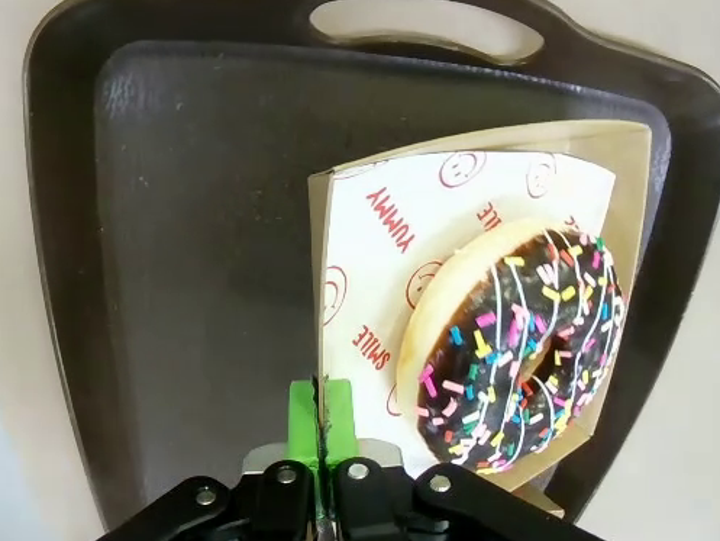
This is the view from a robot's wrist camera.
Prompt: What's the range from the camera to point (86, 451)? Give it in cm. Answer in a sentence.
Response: Relative to the camera, point (86, 451) sits at a depth of 23.1 centimeters.

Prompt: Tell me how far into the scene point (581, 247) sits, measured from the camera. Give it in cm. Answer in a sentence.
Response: Seen from the camera, point (581, 247) lies at a depth of 16.3 centimeters.

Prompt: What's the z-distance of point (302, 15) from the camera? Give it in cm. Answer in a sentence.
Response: Seen from the camera, point (302, 15) lies at a depth of 16.1 centimeters.

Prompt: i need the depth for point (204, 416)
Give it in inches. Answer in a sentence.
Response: From where the picture was taken, point (204, 416) is about 9.9 inches away.

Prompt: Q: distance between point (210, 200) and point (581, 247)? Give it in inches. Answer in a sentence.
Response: As the crow flies, point (210, 200) to point (581, 247) is 5.5 inches.

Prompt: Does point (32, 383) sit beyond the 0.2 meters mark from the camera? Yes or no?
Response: Yes

